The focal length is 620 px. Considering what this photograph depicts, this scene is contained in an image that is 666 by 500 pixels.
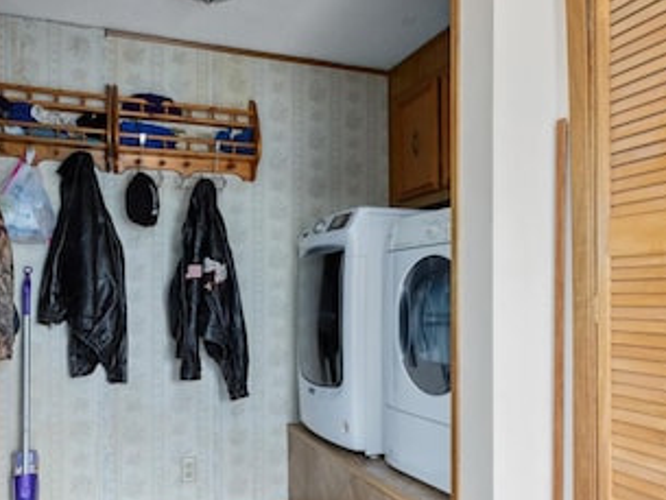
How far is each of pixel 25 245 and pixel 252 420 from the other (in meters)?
1.33

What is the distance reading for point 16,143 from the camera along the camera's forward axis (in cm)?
273

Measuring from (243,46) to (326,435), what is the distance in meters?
1.92

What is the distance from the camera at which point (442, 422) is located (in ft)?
6.32

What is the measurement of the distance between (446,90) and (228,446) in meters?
1.98

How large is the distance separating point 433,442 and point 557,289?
70cm

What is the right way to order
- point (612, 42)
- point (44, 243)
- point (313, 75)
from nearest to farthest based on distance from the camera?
point (612, 42), point (44, 243), point (313, 75)

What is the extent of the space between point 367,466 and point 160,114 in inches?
73.5

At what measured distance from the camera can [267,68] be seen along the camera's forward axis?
3271mm

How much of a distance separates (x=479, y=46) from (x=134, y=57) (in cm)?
194

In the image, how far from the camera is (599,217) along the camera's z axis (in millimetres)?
1483

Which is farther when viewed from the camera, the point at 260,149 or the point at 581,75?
the point at 260,149

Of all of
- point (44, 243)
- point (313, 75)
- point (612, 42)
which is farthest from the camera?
point (313, 75)

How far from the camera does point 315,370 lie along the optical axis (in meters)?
2.77

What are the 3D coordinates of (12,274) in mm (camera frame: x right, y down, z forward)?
(-1317, 108, 2547)

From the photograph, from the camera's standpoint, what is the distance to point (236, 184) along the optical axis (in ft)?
10.3

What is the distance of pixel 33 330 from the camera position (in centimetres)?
276

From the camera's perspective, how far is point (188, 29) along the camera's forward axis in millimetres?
2982

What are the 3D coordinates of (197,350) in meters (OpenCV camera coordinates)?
(-0.64, 0.48, 2.90)

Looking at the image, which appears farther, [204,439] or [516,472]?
[204,439]

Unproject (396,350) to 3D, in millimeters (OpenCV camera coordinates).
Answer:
(229, 371, 2220)

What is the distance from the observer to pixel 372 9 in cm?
273

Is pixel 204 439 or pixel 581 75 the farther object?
pixel 204 439
